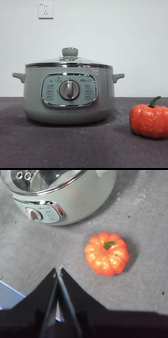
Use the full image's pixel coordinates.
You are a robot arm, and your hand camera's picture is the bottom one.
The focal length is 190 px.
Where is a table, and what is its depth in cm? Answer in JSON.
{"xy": [156, 190], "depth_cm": 41.6}
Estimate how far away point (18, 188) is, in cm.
40.0
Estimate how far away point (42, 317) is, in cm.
6.9
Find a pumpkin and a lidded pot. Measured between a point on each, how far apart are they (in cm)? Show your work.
Pumpkin: at (106, 254), depth ~ 34.0 cm
Lidded pot: at (63, 198), depth ~ 36.0 cm
Difference across the image ~ 12.8 cm
Depth difference = 36.0 - 34.0 = 2.0 cm
Total distance = sqrt(difference across the image**2 + depth difference**2) = sqrt(12.8**2 + 2.0**2) = 13.0 cm
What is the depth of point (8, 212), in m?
0.567
